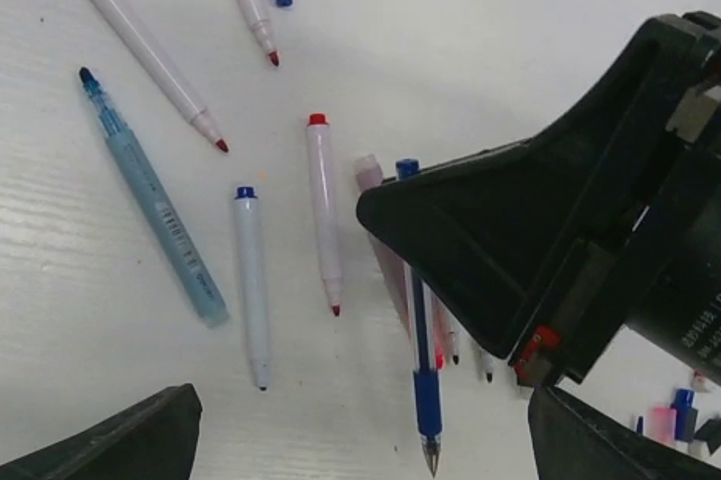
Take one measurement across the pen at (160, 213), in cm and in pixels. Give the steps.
True size ≈ 10.6 cm
Edges: (82, 68), (219, 323)
Size in the image = √((219 − 82)² + (323 − 68)²) = 289 px
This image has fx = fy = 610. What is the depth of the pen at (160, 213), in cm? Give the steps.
Depth = focal length × true size ÷ size in the image = 610 × 10.6 ÷ 289 = 22.4 cm
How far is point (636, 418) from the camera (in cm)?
36.9
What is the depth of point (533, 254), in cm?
17.9
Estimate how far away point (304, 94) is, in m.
0.263
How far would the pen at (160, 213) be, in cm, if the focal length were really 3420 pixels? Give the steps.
Depth = focal length × true size ÷ size in the image = 3420 × 10.6 ÷ 289 = 125.4 cm
